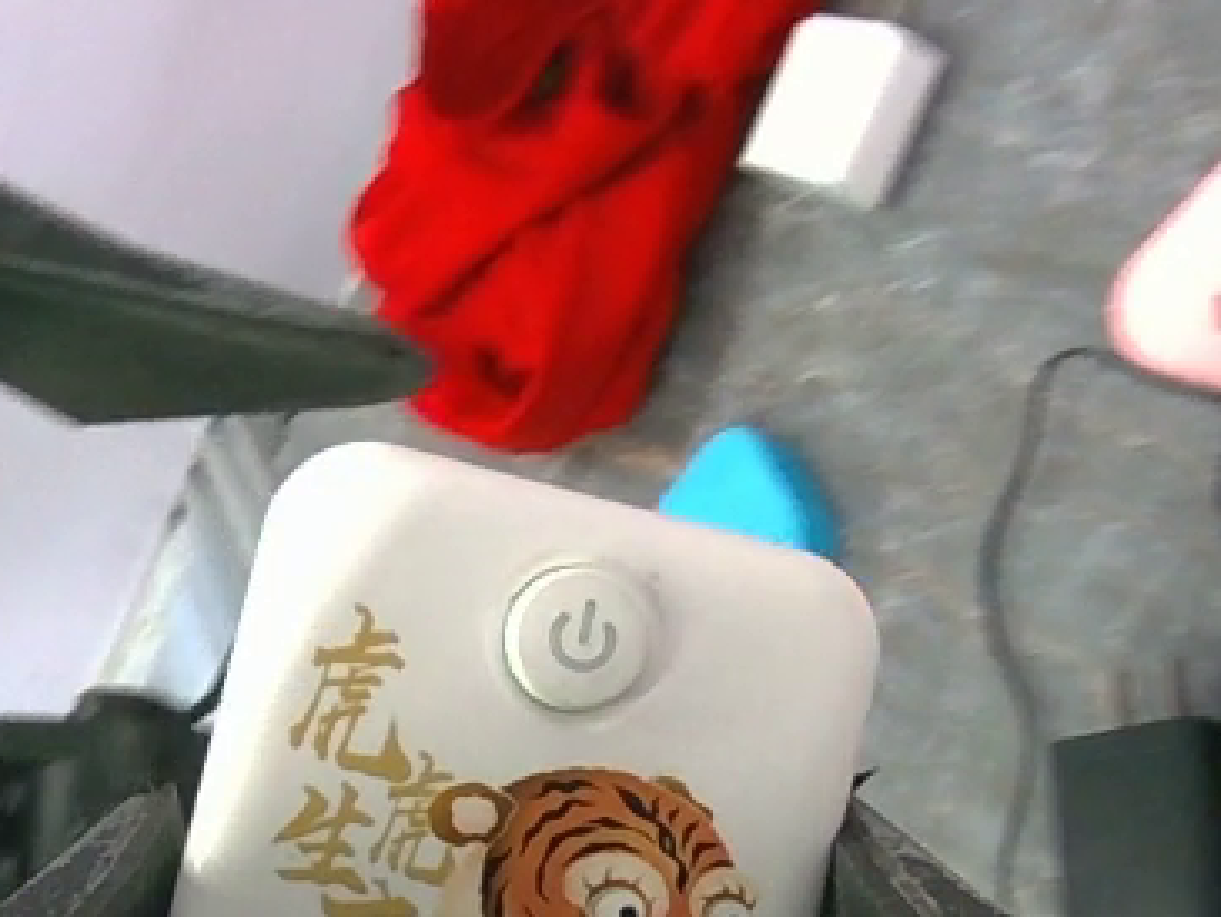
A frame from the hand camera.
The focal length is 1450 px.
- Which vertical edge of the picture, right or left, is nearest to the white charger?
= right
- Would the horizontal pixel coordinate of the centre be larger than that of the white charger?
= no
